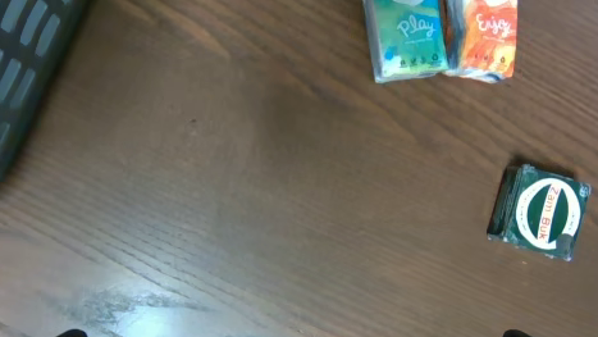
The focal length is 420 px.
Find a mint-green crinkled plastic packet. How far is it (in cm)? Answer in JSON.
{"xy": [402, 1], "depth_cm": 29.9}
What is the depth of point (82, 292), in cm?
31.0
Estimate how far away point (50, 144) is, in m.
0.304
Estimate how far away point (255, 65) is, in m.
0.319
